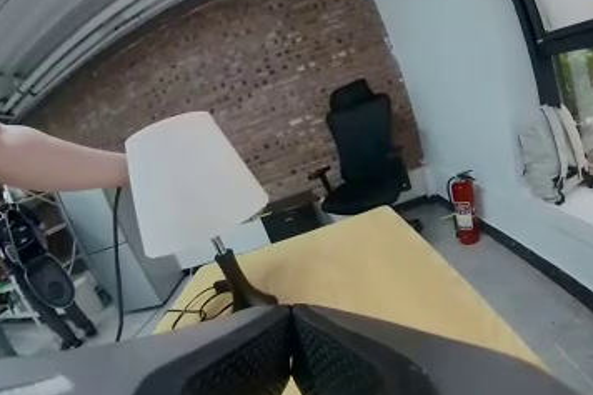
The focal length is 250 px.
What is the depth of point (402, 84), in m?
1.99
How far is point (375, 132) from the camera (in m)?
1.69
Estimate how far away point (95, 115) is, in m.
2.17
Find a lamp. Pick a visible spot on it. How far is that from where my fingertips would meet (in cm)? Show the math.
Where the fingertips would meet: pixel (278, 298), depth ≈ 10.7 cm
Lamp: pixel (194, 182), depth ≈ 31.0 cm
Forward = object depth − fingertip depth = 31.0 − 10.7 = 20.3 cm
Right of the fingertips ≈ -12.1 cm
Down from the fingertips ≈ -5.0 cm
Straight-line distance = √(forward² + right² + down²) = √(20.3² + (-12.1)² + (-5.0)²) = 24.2 cm
